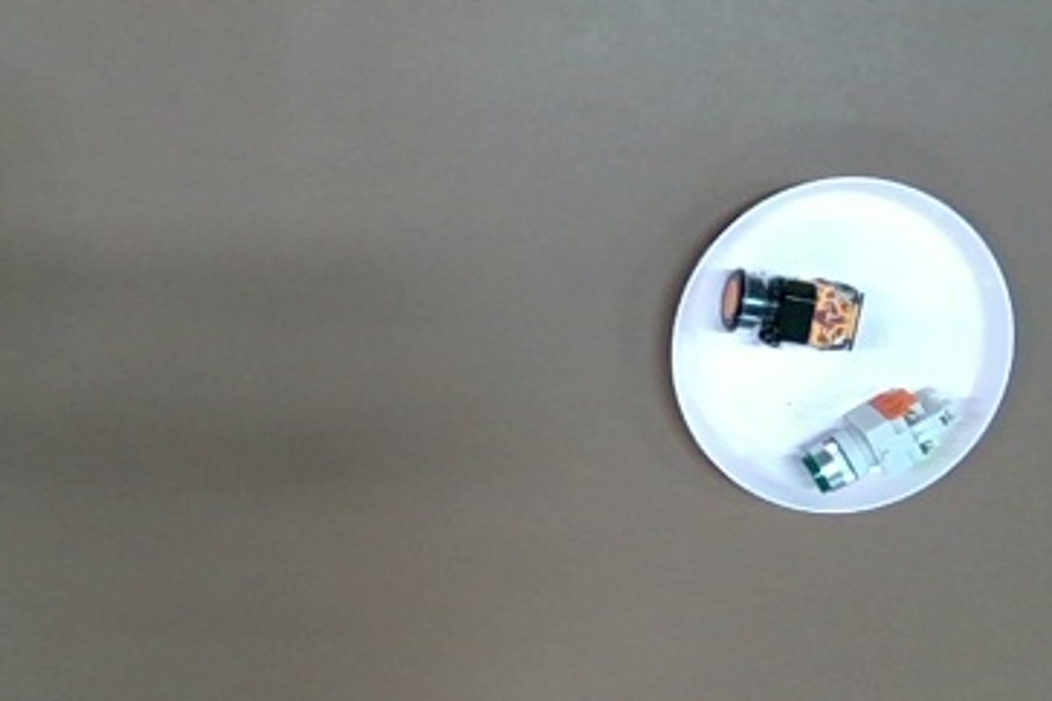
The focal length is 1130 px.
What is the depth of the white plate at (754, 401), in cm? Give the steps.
Real size ≈ 18.3 cm
Opposite edges: (673, 344), (1012, 344)
Apparent size = 1012 - 673 = 339 px
Depth = focal length × real size / apparent size = 1130 × 18.3 / 339 = 61.0 cm
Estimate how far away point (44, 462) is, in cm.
63.3
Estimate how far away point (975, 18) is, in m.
0.584
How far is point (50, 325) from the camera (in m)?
0.618
